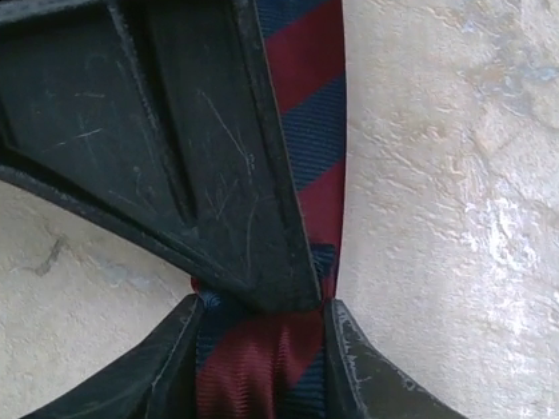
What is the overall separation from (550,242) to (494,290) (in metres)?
0.022

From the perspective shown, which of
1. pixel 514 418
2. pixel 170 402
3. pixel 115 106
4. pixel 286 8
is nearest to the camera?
pixel 170 402

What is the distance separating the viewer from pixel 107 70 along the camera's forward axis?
10.6cm

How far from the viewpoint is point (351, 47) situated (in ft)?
0.601

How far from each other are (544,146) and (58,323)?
148 millimetres

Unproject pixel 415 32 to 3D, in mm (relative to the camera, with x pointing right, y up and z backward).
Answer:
(44, 57, -184)

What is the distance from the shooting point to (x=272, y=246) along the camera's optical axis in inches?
4.89

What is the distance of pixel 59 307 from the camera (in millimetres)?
159

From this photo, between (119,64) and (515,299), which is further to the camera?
(515,299)

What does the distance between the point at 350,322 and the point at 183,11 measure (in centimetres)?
7.1

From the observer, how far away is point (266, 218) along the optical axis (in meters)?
0.121

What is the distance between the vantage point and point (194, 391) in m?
0.111

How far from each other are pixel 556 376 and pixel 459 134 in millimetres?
73

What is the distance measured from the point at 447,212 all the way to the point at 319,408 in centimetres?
6.6

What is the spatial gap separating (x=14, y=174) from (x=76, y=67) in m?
0.025

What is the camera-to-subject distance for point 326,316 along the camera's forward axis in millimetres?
128

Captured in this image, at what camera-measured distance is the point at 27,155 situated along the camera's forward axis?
11.5cm

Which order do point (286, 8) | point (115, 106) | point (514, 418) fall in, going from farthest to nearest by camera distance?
point (286, 8)
point (514, 418)
point (115, 106)

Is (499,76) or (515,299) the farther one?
(499,76)

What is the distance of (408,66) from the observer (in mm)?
180

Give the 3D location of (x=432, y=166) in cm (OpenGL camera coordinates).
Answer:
(4.5, 1.3, -16.8)

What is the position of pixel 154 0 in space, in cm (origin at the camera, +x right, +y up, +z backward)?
(-2.2, 3.6, -10.1)

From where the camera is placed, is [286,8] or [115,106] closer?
[115,106]
